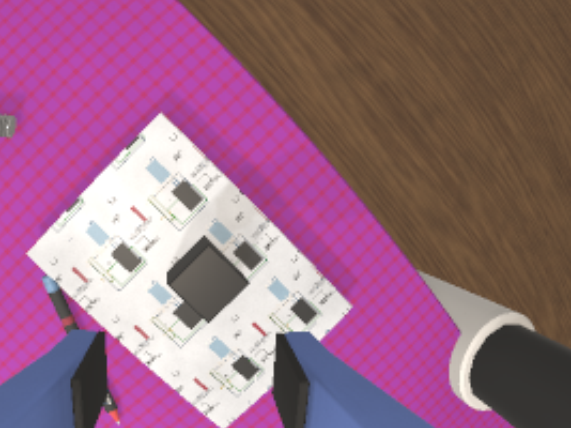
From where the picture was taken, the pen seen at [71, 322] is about 30 cm away.
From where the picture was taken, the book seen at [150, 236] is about 30 cm away.
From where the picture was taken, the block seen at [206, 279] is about 27 cm away.
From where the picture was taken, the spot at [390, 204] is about 110 cm away.
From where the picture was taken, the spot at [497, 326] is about 37 cm away.
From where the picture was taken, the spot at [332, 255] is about 35 cm away.
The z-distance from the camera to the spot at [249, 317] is 32 cm.
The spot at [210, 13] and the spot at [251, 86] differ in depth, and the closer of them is the spot at [251, 86].
